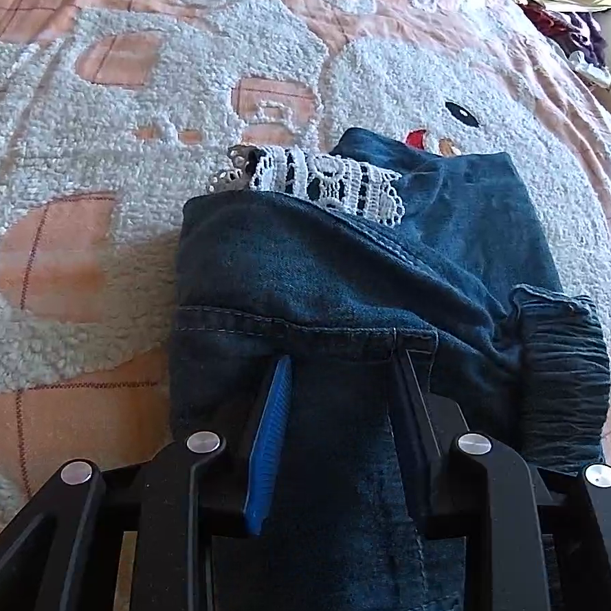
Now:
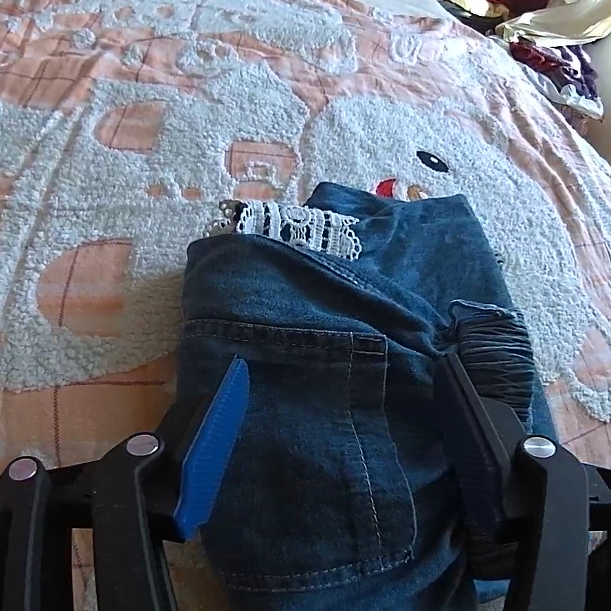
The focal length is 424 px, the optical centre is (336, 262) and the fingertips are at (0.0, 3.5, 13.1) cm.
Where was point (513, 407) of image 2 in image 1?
[582, 427]
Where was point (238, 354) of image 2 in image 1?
[253, 352]
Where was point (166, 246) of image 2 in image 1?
[158, 201]
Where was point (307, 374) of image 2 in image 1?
[338, 374]
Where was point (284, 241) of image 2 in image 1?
[311, 201]
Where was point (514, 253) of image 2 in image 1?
[553, 222]
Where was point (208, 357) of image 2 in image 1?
[216, 356]
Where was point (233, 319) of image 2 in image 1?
[246, 309]
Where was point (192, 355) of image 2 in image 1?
[193, 352]
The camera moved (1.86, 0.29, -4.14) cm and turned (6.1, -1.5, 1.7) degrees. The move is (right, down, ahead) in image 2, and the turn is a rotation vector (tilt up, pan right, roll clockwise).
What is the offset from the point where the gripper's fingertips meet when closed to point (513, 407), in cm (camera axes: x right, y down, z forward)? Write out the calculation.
Match in image 1: (582, 427)
Lens distortion: too large to triangulate
Depth: about 15.0 cm
Right of the camera: about 7.0 cm
Down from the camera: about 5.7 cm
From the fingertips = (right, down, depth) - fingertips = (7.0, 5.7, 15.0) - (0.0, 3.5, 13.1) = (7.0, 2.2, 1.9) cm
Between the fingers? no
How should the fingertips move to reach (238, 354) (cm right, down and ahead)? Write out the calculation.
Match in image 1: (253, 352)
Lens distortion: small
Corrected for the turn = (253, 352) rotated by (-6.1, 1.5, -1.7) degrees = (266, 402)
Shift in y = 402 - 354 = 48 px
Pixels from centre = 402 - 262 = 140 px
Depth = (focal length * move down - pixels from centre * move ahead) / shift = (424 * 0.29 - 140 * (-4.14)) / 48 = (122.96 - (-579.6)) / 48 = 702.56 / 48 = 14.6 cm
Right of the camera: about -3.5 cm
Down from the camera: about 3.3 cm
From the fingertips = (right, down, depth) - fingertips = (-3.5, 3.3, 14.6) - (0.0, 3.5, 13.1) = (-3.5, -0.2, 1.5) cm
Between the fingers? no
